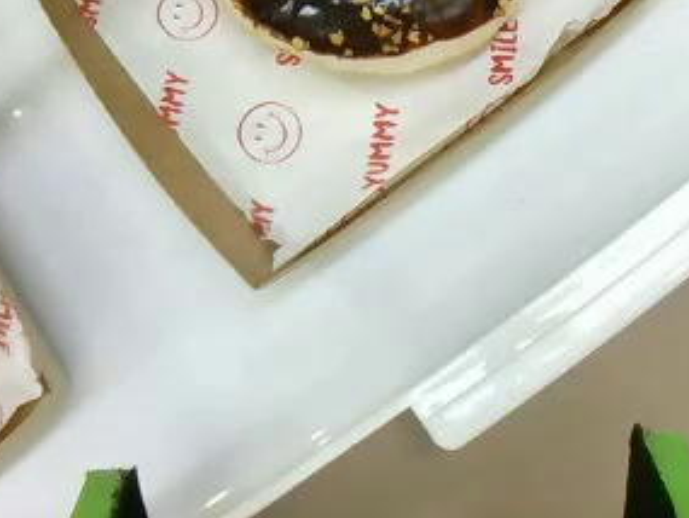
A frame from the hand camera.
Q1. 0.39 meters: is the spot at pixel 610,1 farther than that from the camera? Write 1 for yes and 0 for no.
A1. 0

